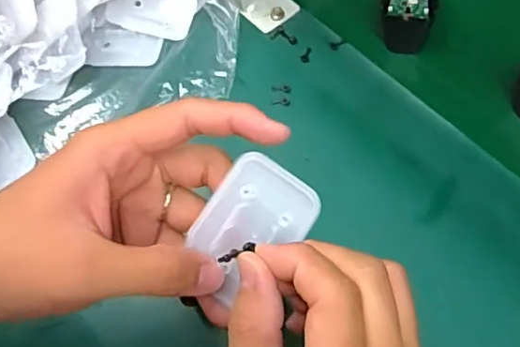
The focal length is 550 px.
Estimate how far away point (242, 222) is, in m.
0.242
